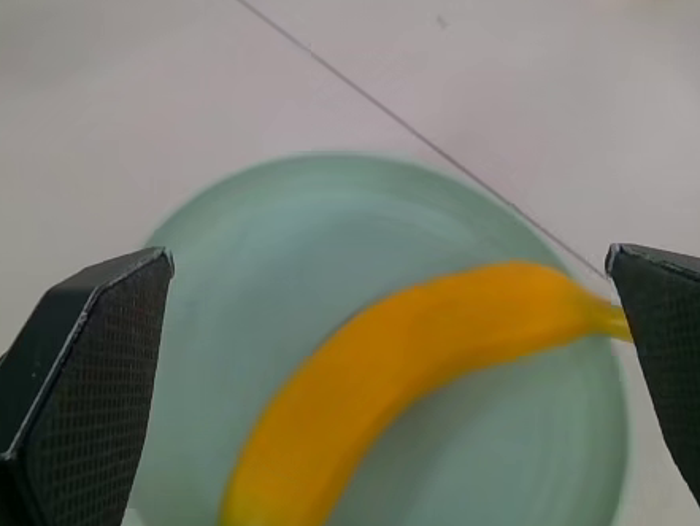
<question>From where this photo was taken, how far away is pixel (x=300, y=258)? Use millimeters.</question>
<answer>roughly 273 mm</answer>
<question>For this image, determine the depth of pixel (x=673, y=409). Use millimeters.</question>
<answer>roughly 90 mm</answer>
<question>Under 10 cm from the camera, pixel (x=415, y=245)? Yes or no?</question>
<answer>no</answer>
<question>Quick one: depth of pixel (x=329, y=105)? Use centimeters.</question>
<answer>roughly 34.0 cm</answer>
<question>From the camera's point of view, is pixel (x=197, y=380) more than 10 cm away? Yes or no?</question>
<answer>yes</answer>
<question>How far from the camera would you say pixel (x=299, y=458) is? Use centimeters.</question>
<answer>roughly 20.1 cm</answer>
